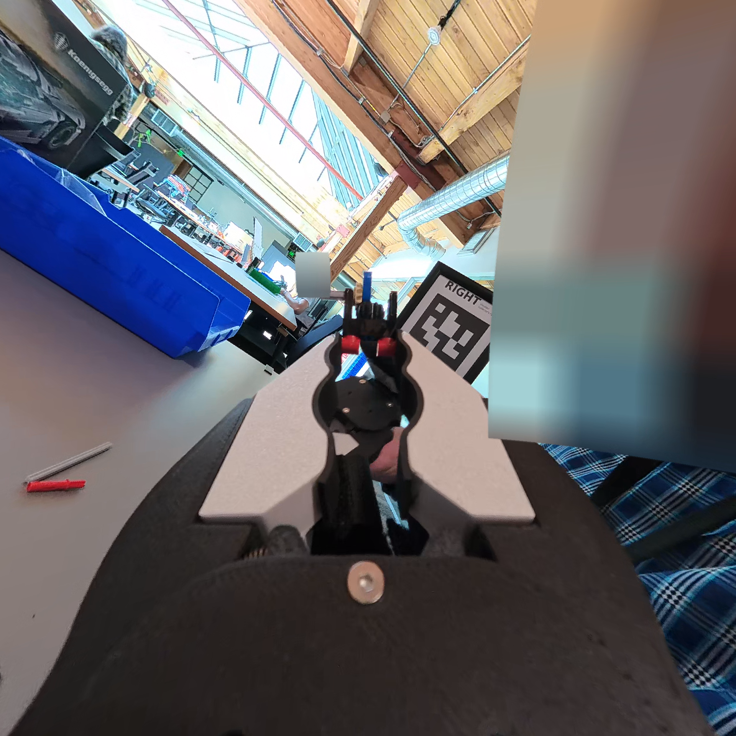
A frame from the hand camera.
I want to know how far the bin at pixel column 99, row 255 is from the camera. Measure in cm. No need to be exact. 36 cm
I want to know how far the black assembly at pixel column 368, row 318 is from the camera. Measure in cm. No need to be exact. 13 cm
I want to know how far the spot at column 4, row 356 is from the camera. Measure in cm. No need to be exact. 23 cm
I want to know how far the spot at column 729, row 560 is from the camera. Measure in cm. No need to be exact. 18 cm
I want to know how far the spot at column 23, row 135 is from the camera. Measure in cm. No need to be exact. 42 cm
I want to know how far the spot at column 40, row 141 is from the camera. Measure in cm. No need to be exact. 44 cm
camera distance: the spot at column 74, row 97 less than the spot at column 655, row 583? no
